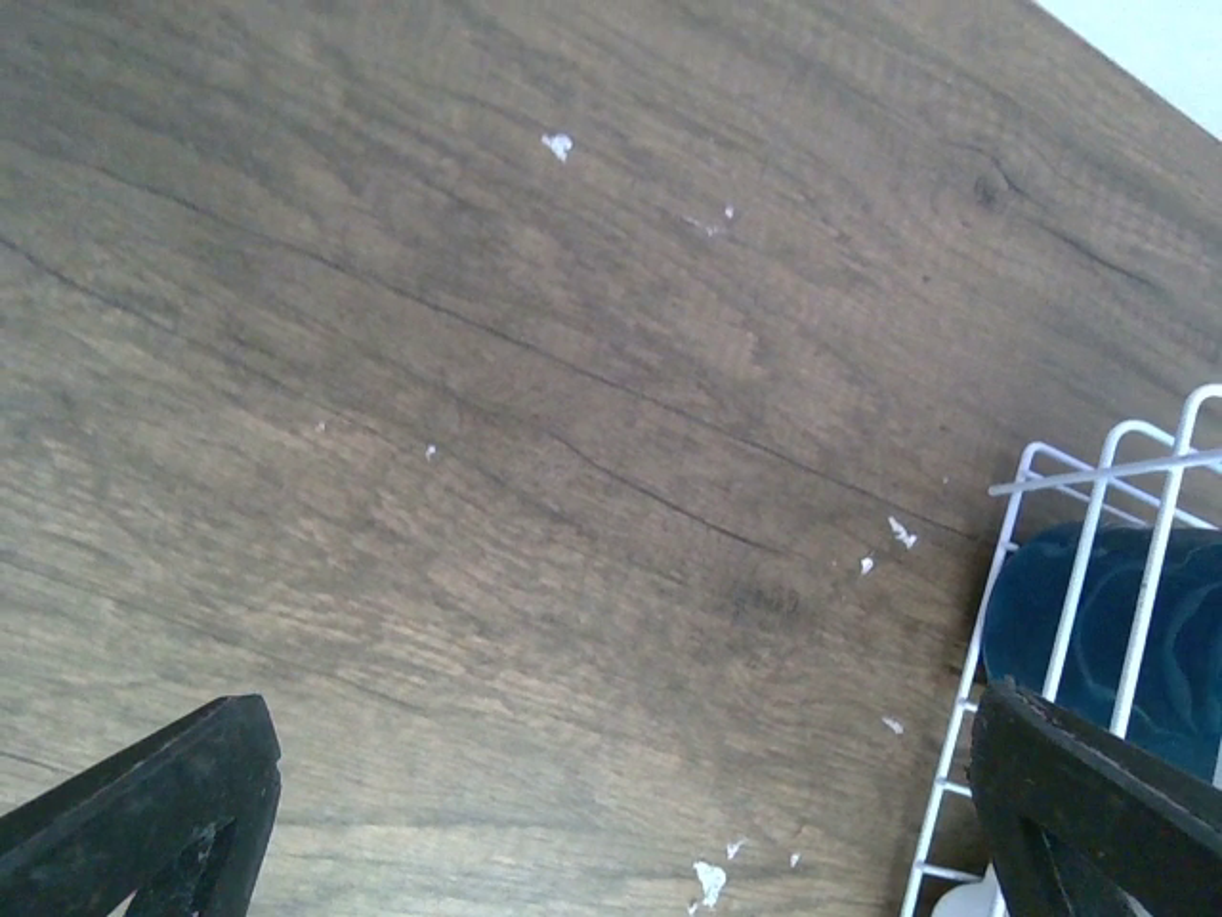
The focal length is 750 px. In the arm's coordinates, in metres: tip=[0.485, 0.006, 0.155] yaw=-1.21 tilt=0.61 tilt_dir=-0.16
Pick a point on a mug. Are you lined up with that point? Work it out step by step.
Mug: at (1079, 621)
Where the gripper would land, going straight down: (471, 619)
Offset right in the image ≈ 0.186 m
Offset up in the image ≈ -0.005 m
Image right, in the arm's axes = (cos(yaw), sin(yaw)) = (cos(-1.21), sin(-1.21)) = (0.353, -0.936)
Image up, in the arm's axes = (-sin(yaw), cos(yaw)) = (0.936, 0.353)
Move = offset right × image right + offset up × image up = 0.186 × (0.353, -0.936) + (-0.005) × (0.936, 0.353) = (0.061, -0.176) m
New position = tip + move = (0.485, 0.006) + (0.061, -0.176) = (0.546, -0.170) m
Distance to move = √(0.061² + (-0.176)²) = 0.186 m
Lined up (within 0.02 m)? 0.186 ≥ 0.02, so no
